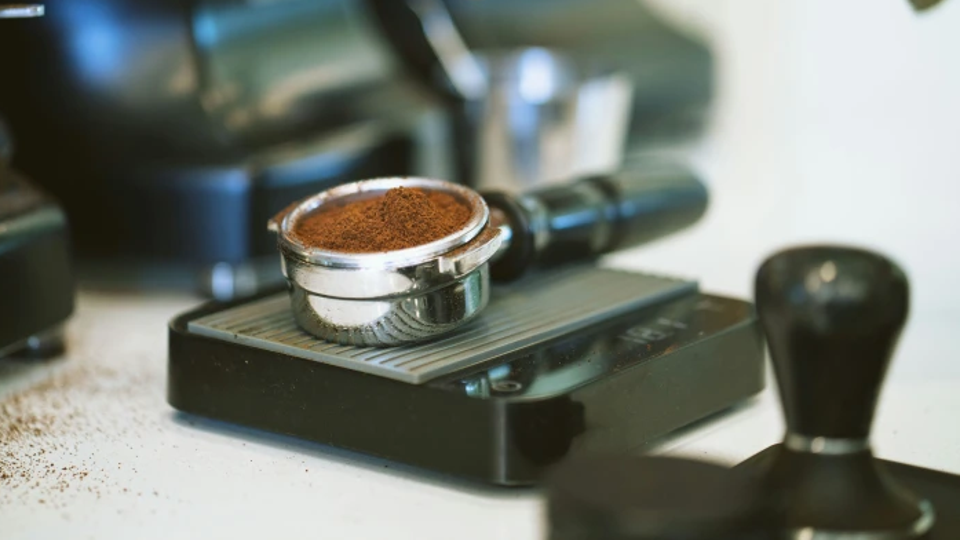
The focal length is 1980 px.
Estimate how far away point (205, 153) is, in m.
0.84
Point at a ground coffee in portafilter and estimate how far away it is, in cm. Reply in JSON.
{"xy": [384, 222], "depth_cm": 63.8}
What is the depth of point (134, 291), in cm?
86.0
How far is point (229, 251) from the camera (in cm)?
83.0
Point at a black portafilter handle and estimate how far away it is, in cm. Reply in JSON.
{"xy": [595, 215], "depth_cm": 73.2}
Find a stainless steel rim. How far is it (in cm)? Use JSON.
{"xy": [380, 256], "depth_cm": 61.9}
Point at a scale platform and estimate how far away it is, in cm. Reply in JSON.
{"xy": [482, 375], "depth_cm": 61.9}
